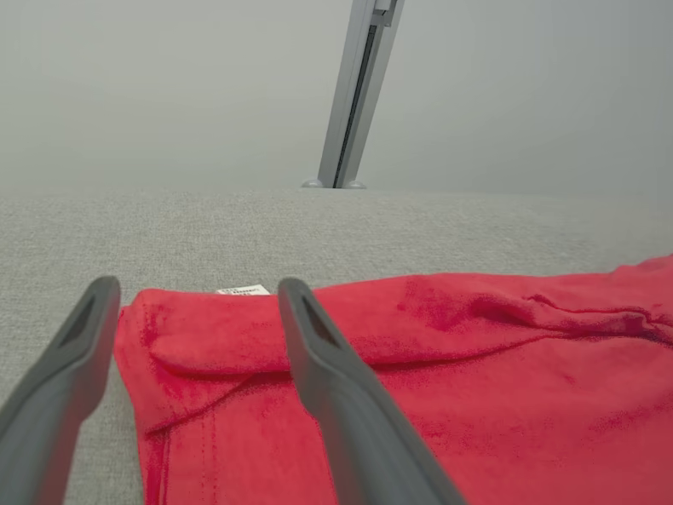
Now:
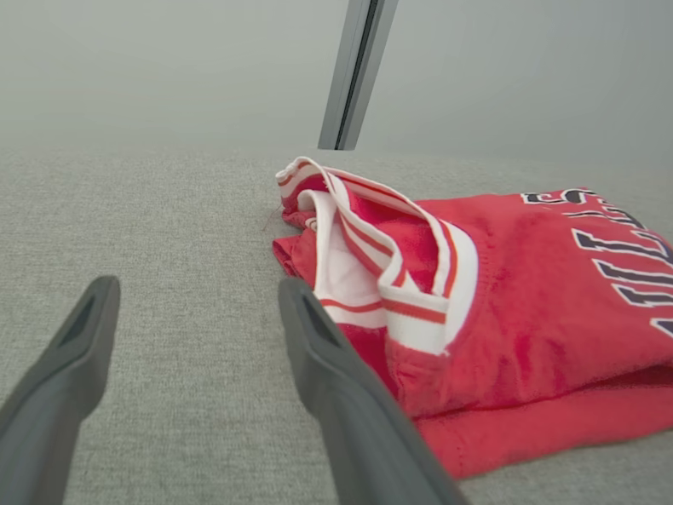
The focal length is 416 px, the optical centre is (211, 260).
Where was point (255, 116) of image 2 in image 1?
[253, 148]
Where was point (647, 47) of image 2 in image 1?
[648, 73]
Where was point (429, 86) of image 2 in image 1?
[429, 116]
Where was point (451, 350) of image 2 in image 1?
moved
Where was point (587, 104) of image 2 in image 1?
[589, 130]
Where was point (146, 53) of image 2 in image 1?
[142, 87]
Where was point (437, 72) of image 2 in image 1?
[437, 102]
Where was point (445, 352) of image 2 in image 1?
moved
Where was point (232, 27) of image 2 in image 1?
[228, 61]
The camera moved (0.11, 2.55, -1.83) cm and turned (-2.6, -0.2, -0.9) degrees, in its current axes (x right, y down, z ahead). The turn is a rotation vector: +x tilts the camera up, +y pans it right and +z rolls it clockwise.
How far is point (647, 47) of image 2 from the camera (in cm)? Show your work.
Same point in image 1: (648, 73)
Lens distortion: too large to triangulate
Depth by eye ≈ 58.3 cm
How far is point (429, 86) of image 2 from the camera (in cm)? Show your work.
Same point in image 1: (429, 116)
Lens distortion: small
Corrected for the turn = (429, 116) rotated by (2.6, 0.2, 0.9) degrees = (437, 98)
Parallax in y = 98 − 86 = 12 px
Pixels from centre = 98 − 260 = -162 px
Depth = (focal length × move down − pixels from centre × move ahead) ÷ parallax = (416 × 2.55 − (-162) × (-1.83)) ÷ 12 = (1060.8 − 296.46) ÷ 12 = 764.34 ÷ 12 = 63.7 cm
